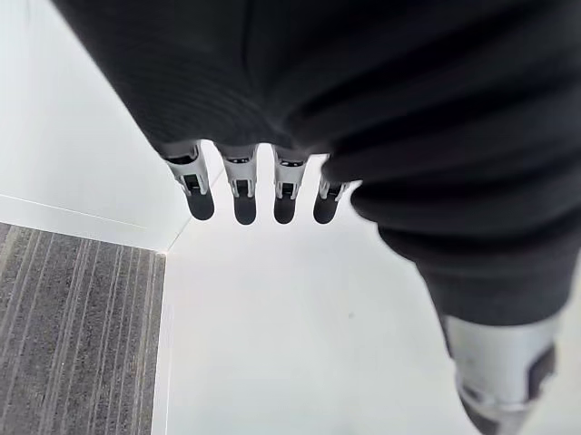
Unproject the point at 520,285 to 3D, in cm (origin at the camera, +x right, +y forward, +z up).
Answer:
(5.1, 6.2, -1.4)

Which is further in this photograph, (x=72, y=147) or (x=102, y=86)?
(x=72, y=147)

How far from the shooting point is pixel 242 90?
61 mm

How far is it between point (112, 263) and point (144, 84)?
25.57 inches

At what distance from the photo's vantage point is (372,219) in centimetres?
7.0

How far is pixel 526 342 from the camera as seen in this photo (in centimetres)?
7.3

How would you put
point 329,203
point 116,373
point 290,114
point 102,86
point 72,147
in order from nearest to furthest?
point 290,114
point 329,203
point 102,86
point 72,147
point 116,373

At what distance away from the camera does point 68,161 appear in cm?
39.4

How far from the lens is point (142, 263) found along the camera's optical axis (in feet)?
2.077

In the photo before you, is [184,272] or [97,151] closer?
[97,151]

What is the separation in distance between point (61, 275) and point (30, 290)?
50 millimetres

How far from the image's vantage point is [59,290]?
51.3 cm

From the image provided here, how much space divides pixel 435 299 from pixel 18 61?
407 mm

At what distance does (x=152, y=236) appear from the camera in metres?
0.608

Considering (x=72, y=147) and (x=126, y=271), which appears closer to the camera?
(x=72, y=147)

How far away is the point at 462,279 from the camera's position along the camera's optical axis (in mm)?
66

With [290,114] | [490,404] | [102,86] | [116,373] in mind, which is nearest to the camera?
[290,114]

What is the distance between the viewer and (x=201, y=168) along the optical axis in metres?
0.127

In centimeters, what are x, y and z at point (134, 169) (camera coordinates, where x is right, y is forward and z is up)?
(-24.5, 42.0, 8.7)

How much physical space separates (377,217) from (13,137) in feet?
1.591

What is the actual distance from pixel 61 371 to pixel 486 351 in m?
0.627

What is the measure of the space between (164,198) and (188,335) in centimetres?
23.9

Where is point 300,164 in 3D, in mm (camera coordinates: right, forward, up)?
(2, 141, 32)
